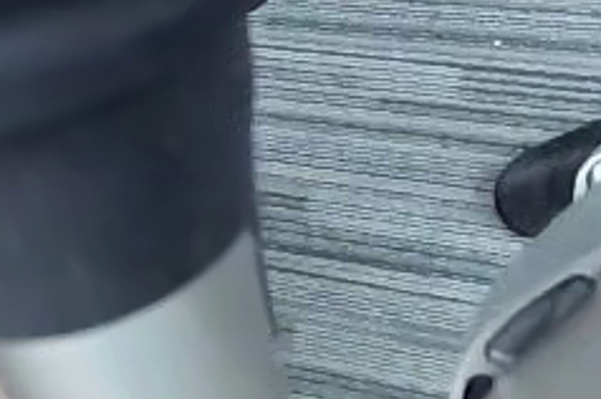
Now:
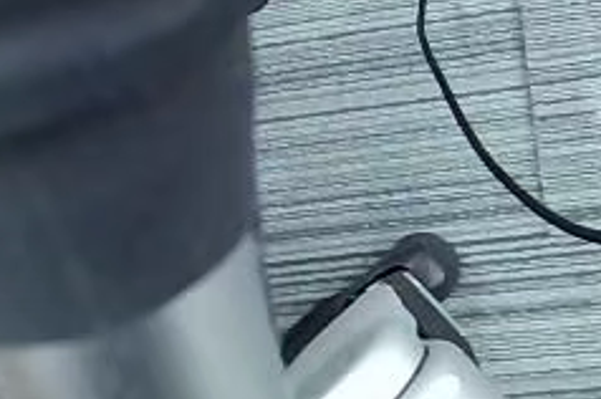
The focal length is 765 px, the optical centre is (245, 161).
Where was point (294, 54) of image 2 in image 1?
out of view
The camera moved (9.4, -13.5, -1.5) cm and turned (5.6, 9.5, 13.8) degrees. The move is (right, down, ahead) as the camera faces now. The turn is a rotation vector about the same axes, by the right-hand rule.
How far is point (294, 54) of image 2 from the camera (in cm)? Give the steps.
In image 1: out of view, so can't triangulate
Estimated depth ≈ 63.2 cm
